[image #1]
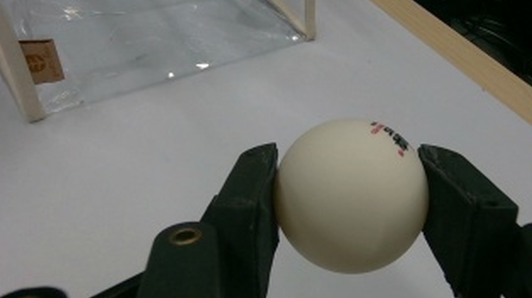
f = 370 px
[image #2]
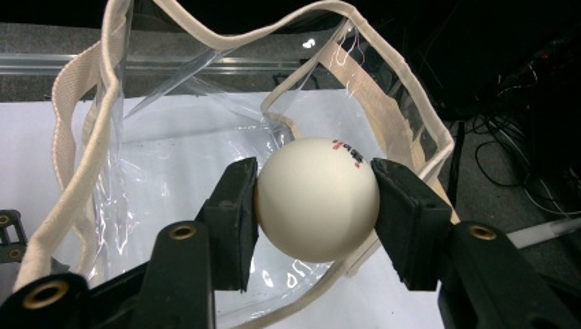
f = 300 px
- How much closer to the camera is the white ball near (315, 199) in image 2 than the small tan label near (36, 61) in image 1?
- 14.6 cm
